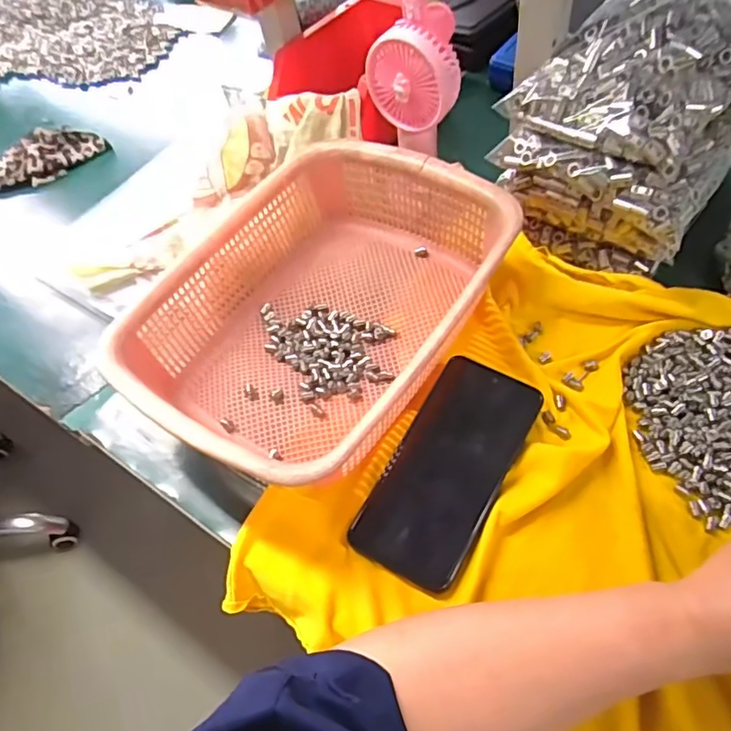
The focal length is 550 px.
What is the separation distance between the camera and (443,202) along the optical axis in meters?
0.482

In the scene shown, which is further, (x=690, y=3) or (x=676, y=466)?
(x=690, y=3)

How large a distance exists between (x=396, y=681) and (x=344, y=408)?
0.213 meters

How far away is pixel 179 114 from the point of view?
76.2 cm

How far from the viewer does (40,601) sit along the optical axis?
3.849 ft

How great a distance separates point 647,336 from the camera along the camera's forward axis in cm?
43.0

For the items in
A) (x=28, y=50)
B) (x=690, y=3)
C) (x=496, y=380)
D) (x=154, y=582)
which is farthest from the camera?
(x=154, y=582)

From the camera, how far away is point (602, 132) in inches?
16.25

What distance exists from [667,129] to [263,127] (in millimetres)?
337

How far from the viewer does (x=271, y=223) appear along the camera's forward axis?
506 mm

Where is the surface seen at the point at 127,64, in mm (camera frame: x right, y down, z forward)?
(-316, -395, 827)

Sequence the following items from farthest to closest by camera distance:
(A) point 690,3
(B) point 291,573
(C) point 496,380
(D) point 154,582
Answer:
(D) point 154,582 > (A) point 690,3 > (C) point 496,380 > (B) point 291,573

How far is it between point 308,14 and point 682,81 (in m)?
0.449

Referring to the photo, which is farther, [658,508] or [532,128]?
[532,128]

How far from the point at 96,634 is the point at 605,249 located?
1.257m

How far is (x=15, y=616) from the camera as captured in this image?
115.6 centimetres

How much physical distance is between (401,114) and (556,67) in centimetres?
13.2

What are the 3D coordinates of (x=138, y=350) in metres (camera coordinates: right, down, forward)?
(-0.168, -0.008, 0.428)

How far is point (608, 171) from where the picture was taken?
409 millimetres

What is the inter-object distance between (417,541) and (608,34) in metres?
0.408

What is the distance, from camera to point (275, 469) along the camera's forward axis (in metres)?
0.325

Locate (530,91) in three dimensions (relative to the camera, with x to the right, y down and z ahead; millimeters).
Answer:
(128, -204, 442)

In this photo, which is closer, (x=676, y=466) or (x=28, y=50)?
(x=676, y=466)
